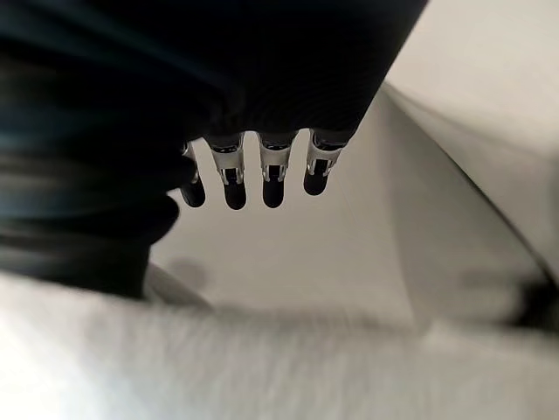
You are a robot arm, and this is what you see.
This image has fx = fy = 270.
Q1. Can you measure point <87, 353> to point <253, 87> in centimeters? No need to be exact. Reply in plain English.
A1. That's roughly 8 centimeters.

Q2. Depth of point <378, 50> from the viewer in centimeters? No need to be exact. Reply in plain English.
A2. The depth is 6 centimeters.

Q3. How far apart are point <65, 292> and point <258, 130> in real space, point to point in centimeters? No need to be exact. Reply in plain English.
A3. My estimate is 7 centimeters.

Q4. What's the camera depth reading for point <87, 353> in centimeters? No need to be exact. Reply in plain English.
A4. Roughly 7 centimeters.

Q5. Compute the depth of point <92, 237> in camera coordinates. Answer in centimeters. No need to be exact. Reply in plain English.
A5. Depth: 7 centimeters.

